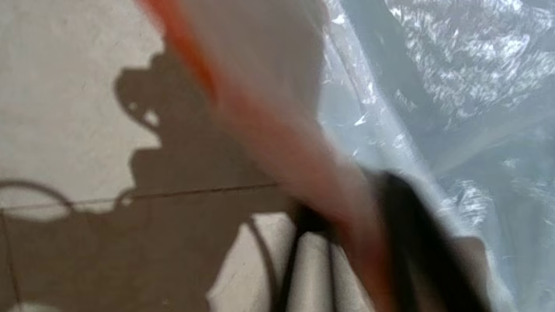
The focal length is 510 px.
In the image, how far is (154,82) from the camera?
411 mm

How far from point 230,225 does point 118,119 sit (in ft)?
0.404

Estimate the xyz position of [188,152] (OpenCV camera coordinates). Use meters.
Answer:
(-0.072, -0.002, 0.421)

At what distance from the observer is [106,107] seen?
41.1 centimetres

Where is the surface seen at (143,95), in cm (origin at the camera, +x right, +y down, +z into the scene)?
(-10.4, -4.6, 41.1)

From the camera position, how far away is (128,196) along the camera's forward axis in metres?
0.422

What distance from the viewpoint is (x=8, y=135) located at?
16.08 inches

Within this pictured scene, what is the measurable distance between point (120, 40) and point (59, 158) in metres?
0.105

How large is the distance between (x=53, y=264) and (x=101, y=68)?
0.544 feet

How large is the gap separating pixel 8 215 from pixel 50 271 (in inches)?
2.19

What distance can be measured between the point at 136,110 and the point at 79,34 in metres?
0.067

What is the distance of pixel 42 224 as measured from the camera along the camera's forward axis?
0.420 metres

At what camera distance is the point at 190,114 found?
0.416 meters

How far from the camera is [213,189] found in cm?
42.8

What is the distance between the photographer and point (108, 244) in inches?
16.78

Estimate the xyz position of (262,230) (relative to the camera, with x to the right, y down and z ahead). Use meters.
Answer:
(-0.013, 0.065, 0.435)

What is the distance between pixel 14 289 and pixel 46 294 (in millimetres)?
26

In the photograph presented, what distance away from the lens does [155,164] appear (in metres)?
0.420
